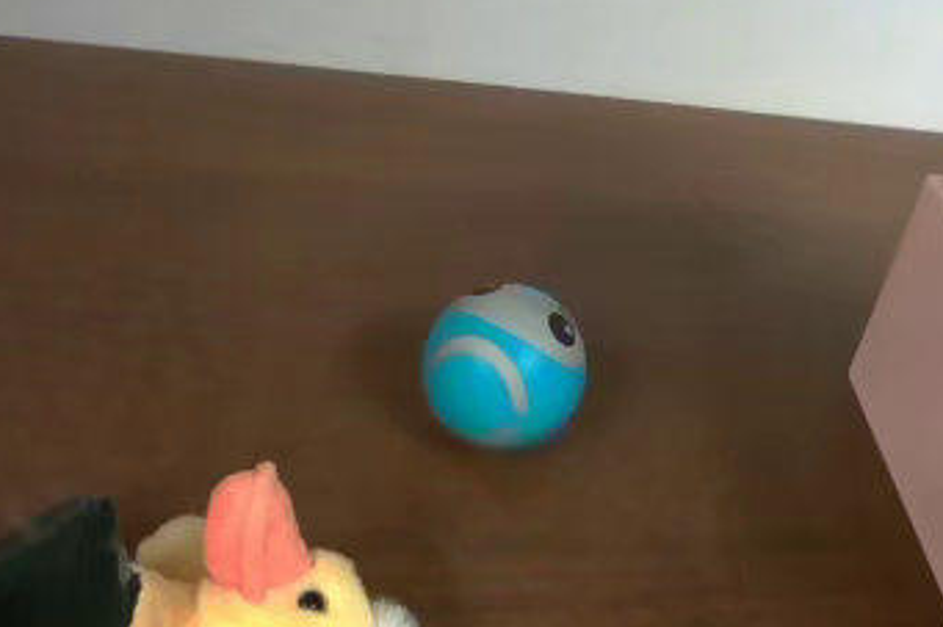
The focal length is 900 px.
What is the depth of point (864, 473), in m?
0.347
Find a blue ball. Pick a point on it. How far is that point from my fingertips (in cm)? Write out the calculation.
Where the fingertips would meet: pixel (556, 537), depth: about 9.5 cm
Blue ball: pixel (501, 368), depth: about 29.7 cm
Ahead = object depth - fingertip depth = 29.7 - 9.5 = 20.2 cm
Right of the fingertips: about -2.0 cm
Down from the fingertips: about 1.5 cm
Total distance = sqrt(ahead^2 + right^2 + down^2) = sqrt(20.2^2 + (-2.0)^2 + 1.5^2) = 20.4 cm
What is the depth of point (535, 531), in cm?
30.3
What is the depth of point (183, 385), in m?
0.339
